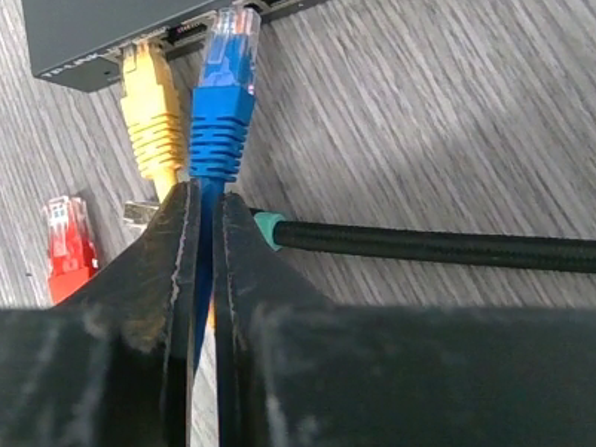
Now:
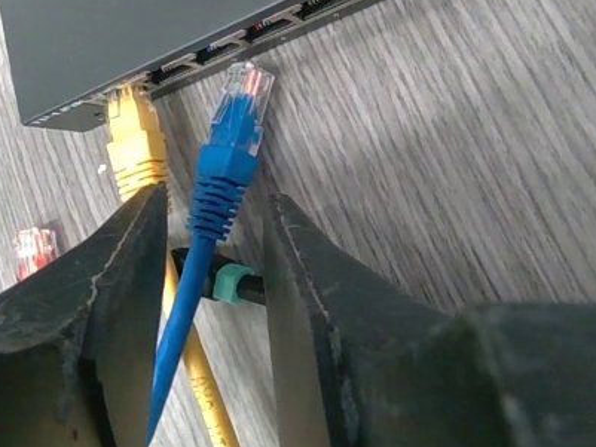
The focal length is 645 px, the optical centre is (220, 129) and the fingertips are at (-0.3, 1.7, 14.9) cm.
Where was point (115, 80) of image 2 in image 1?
[132, 35]
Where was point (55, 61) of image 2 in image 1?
[76, 14]
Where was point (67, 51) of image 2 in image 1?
[89, 4]
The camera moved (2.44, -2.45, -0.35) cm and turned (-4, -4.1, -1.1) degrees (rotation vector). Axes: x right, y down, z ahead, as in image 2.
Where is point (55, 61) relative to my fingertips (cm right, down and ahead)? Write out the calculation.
In image 1: (76, 14)
Lens distortion: small
Without the rotation = (76, 14) rotated by (4, 4.1, 1.1) degrees = (125, -34)
Shift in y = -34 − 61 = -95 px
Pixels from centre = -34 − 129 = -163 px
Depth = (focal length × move down − pixels from centre × move ahead) / shift = (645 × (-2.45) − (-163) × (-0.35)) / (-95) = (-1580.25 − 57.05) / (-95) = -1637.3 / (-95) = 17.2 cm
Right of the camera = (x − centre x) × depth / focal length = (55 − 220) × 17.2 / 645 = -4.4 cm
Down from the camera = (y − centre y) × depth / focal length = (61 − 129) × 17.2 / 645 = -1.8 cm
Offset = (right, down, depth) − fingertips = (-4.4, -1.8, 17.2) − (-0.3, 1.7, 14.9) = (-4.1, -3.5, 2.3) cm
Between the fingers? no
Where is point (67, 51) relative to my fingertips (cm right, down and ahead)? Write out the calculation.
In image 1: (89, 4)
Lens distortion: small
Without the rotation = (89, 4) rotated by (4, 4.1, 1.1) degrees = (138, -44)
Shift in y = -44 − 51 = -95 px
Pixels from centre = -44 − 129 = -173 px
Depth = (focal length × move down − pixels from centre × move ahead) / shift = (645 × (-2.45) − (-173) × (-0.35)) / (-95) = (-1580.25 − 60.55) / (-95) = -1640.8 / (-95) = 17.3 cm
Right of the camera = (x − centre x) × depth / focal length = (67 − 220) × 17.3 / 645 = -4.1 cm
Down from the camera = (y − centre y) × depth / focal length = (51 − 129) × 17.3 / 645 = -2.1 cm
Offset = (right, down, depth) − fingertips = (-4.1, -2.1, 17.3) − (-0.3, 1.7, 14.9) = (-3.8, -3.8, 2.4) cm
Between the fingers? no
